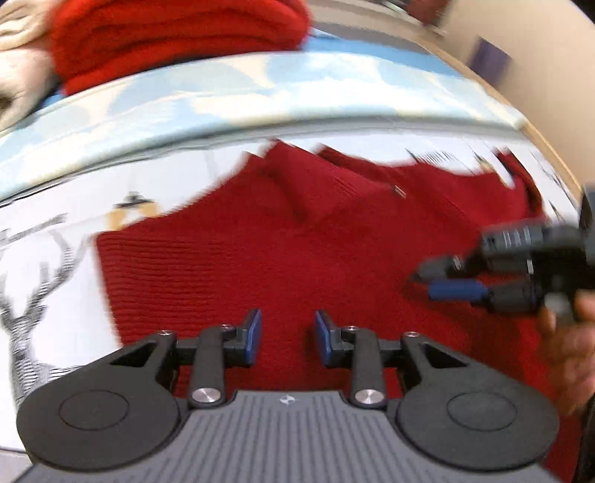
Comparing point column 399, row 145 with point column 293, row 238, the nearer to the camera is point column 293, row 238.
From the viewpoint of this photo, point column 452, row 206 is 32.3 centimeters away.
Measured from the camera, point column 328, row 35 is 65.3 centimeters away.
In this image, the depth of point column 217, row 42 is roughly 42.6 centimeters.
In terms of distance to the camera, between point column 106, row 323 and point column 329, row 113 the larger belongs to point column 329, row 113.
